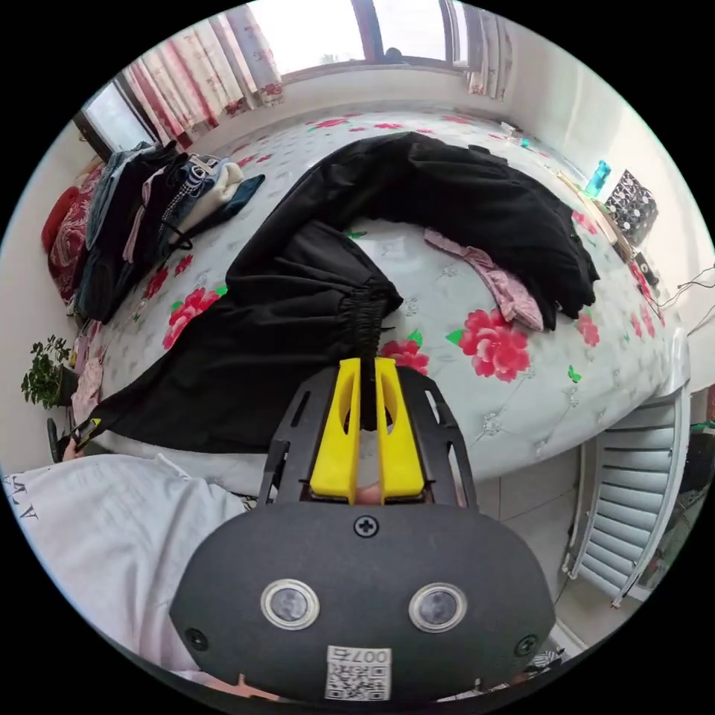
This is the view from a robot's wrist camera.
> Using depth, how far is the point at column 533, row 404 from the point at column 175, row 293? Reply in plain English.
The 3D distance between the point at column 533, row 404 and the point at column 175, row 293 comes to 86.8cm.
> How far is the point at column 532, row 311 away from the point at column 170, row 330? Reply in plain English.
The distance from the point at column 532, row 311 to the point at column 170, row 330 is 78.5cm.
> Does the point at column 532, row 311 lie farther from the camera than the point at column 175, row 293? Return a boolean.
false
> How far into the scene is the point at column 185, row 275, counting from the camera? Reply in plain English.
The point at column 185, row 275 has a depth from the camera of 45.0cm.
